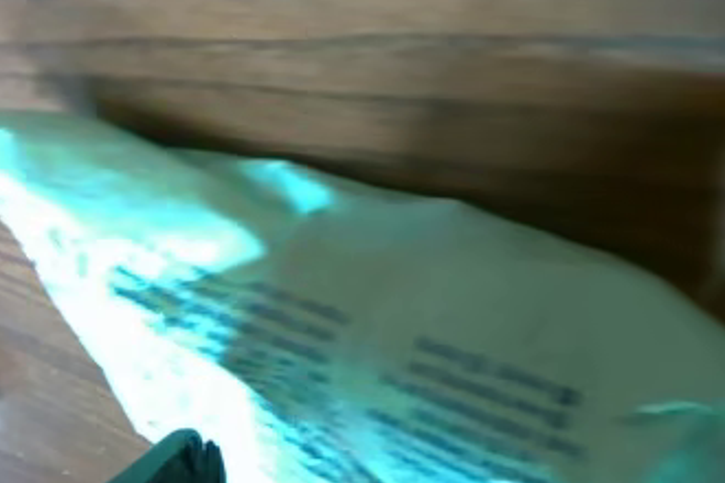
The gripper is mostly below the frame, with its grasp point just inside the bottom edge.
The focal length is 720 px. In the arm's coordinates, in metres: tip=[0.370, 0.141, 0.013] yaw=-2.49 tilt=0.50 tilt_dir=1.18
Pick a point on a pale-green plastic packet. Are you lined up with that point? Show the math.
Pale-green plastic packet: pixel (499, 429)
Where the gripper would land: (499, 362)
Gap right in the image ≈ 0.011 m
Gap up in the image ≈ 0.027 m, after correcting for the viewing angle (in raw pixels, the point is below the landing spot)
Image right, in the arm's axes = (cos(yaw), sin(yaw)) = (cos(-2.49), sin(-2.49)) = (-0.795, -0.606)
Image up, in the arm's axes = (-sin(yaw), cos(yaw)) = (0.606, -0.795)
Move = gap right · image right + gap up · image up = 0.011 · (-0.795, -0.606) + 0.027 · (0.606, -0.795) = (0.008, -0.028) m
Target = tip + move = (0.370, 0.141) + (0.008, -0.028) = (0.378, 0.113) m
Length of the move = √(0.008² + (-0.028)²) = 0.029 m
Lined up (within 0.02 m)? 0.029 ≥ 0.02, so no
